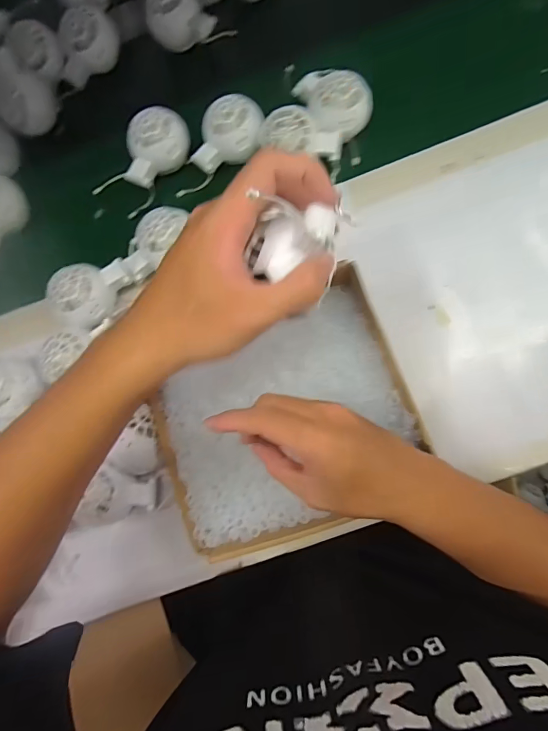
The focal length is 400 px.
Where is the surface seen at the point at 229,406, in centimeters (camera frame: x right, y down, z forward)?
(-4.0, 3.7, 35.9)

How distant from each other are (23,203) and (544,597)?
1.990 ft

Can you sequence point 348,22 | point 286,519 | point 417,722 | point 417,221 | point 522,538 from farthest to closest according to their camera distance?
point 348,22, point 417,221, point 286,519, point 522,538, point 417,722

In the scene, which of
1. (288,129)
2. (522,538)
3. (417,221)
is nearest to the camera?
(522,538)

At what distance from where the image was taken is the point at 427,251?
17.07 inches

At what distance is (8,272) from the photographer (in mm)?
458

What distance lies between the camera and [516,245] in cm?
40.5

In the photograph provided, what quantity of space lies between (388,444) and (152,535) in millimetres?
254

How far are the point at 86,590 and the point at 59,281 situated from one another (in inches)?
11.96

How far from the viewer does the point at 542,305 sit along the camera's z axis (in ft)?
1.297

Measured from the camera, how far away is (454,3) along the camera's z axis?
0.516 meters

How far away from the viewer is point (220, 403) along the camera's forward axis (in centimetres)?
35.8

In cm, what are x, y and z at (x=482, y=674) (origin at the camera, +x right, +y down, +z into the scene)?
(11.2, 16.6, 21.5)

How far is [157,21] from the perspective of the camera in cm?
45.4

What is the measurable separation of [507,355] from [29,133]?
576mm

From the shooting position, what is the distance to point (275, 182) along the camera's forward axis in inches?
7.96

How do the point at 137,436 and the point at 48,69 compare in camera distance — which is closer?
the point at 137,436

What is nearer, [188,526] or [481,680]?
[481,680]

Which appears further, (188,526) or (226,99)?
(226,99)

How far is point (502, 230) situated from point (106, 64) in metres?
0.501

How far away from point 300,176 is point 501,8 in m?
0.528

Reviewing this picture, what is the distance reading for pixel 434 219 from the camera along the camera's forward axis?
1.407 feet

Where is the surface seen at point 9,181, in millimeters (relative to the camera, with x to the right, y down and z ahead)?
(-291, -202, 440)
